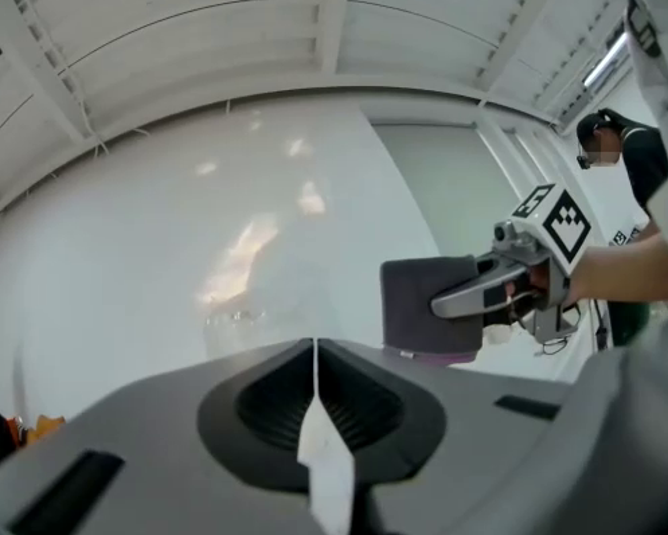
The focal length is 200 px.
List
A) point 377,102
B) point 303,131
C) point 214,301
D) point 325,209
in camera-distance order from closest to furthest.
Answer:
point 214,301, point 325,209, point 303,131, point 377,102

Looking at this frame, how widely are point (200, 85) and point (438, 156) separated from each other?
189.7 cm

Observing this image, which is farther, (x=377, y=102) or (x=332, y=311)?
(x=377, y=102)

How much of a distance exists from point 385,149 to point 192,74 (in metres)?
1.43

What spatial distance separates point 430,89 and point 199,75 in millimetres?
1900

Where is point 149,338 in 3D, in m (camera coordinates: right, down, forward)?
(-0.808, 0.345, 0.693)

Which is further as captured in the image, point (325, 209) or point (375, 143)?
point (375, 143)

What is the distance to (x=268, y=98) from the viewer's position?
117.9cm

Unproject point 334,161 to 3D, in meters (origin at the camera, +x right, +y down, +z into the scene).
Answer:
(0.006, -0.617, 1.087)

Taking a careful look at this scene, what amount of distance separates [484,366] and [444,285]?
0.92 meters

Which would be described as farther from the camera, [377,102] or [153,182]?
[377,102]

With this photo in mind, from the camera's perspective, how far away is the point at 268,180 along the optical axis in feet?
3.23

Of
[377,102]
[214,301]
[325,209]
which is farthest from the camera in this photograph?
[377,102]

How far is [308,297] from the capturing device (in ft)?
2.83

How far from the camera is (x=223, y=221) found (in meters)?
0.89

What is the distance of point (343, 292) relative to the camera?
0.89 meters

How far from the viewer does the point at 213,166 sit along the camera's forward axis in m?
0.96

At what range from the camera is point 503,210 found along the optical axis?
1382mm

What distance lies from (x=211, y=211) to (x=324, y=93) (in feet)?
4.32

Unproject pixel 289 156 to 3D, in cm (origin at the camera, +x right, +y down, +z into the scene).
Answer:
(-25.5, -64.6, 105.3)

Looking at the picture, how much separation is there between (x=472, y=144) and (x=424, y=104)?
0.66 meters

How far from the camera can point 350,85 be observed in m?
1.17

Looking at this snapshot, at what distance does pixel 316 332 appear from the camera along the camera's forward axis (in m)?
0.83
